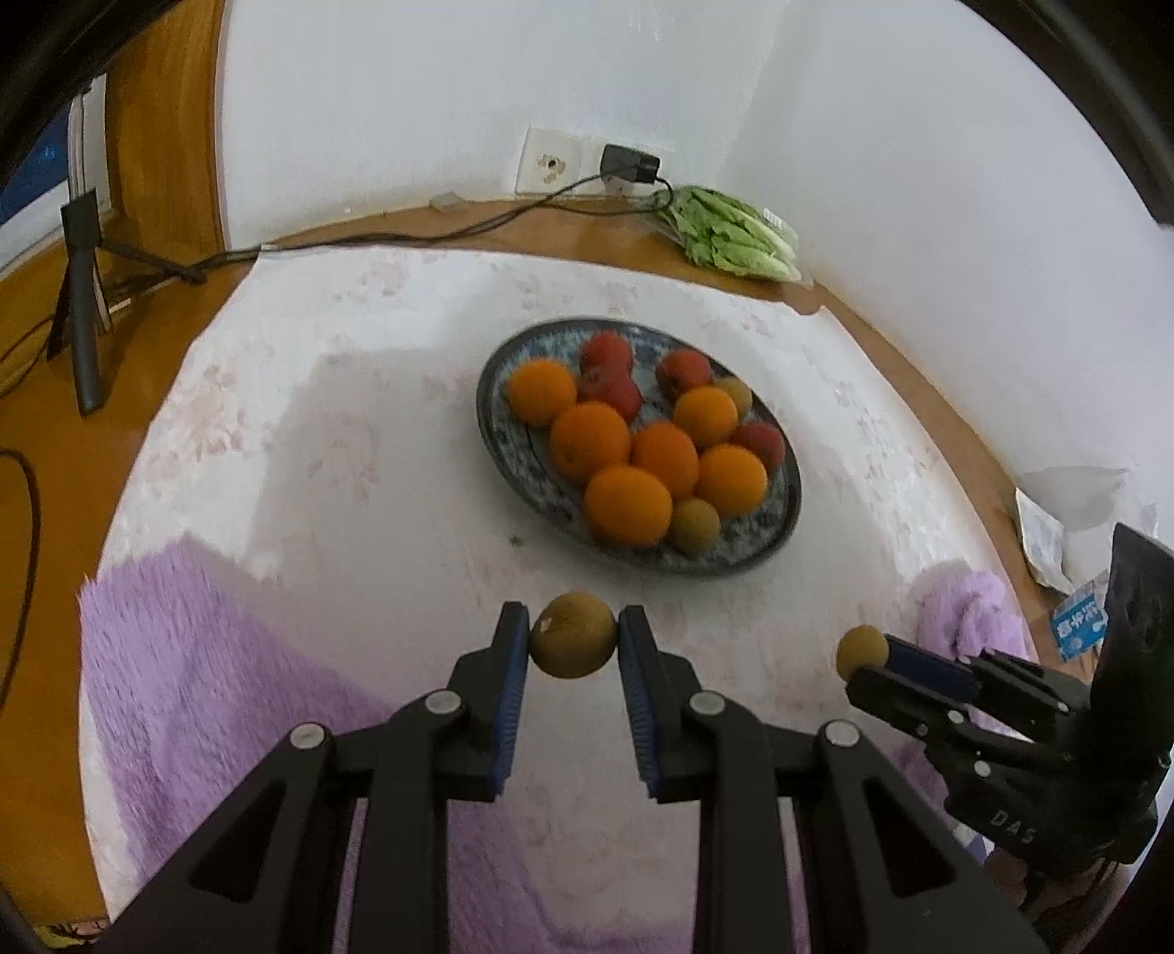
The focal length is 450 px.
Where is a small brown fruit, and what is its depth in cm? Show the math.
Position in the image: (573, 635)
Edge pixels: (548, 674), (600, 599)
Size in pixels = √((600 - 548)² + (674 - 599)²) = 91 px
True size ≈ 2.4 cm
Depth = focal length × true size / size in pixels = 450 × 2.4 / 91 = 11.9 cm
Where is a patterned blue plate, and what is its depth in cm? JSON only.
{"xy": [778, 540], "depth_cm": 19.5}
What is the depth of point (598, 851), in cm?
11.8
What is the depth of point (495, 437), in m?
0.191
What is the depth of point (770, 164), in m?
0.531
